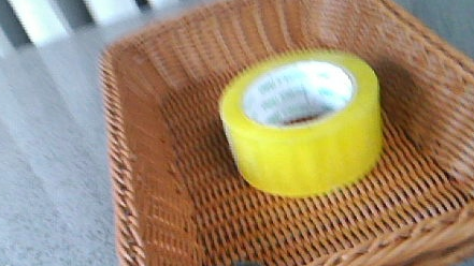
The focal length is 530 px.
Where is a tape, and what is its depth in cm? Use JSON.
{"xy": [306, 97], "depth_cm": 41.6}
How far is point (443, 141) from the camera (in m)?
0.352
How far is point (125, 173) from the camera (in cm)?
33.3
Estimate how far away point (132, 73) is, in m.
0.487
